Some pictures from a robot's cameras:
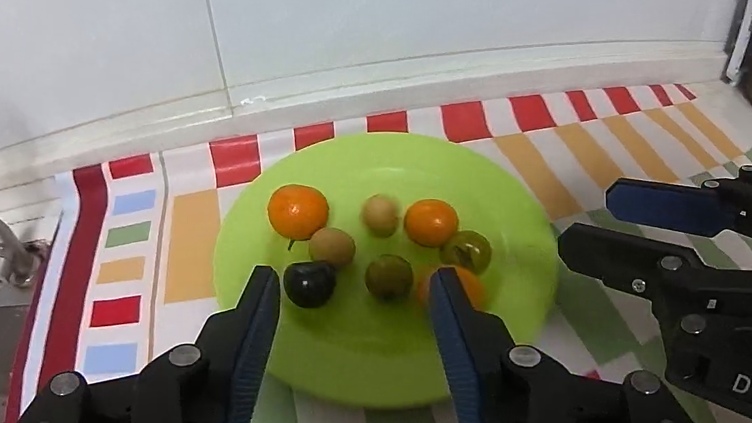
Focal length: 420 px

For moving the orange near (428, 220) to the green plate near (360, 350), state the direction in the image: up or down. down
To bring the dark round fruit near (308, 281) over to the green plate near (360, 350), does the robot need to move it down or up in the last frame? down
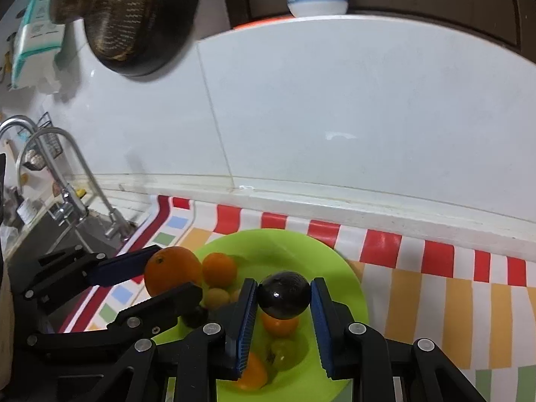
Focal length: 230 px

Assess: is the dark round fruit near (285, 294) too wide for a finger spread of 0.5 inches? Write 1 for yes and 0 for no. 1
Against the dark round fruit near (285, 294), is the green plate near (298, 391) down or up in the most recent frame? down
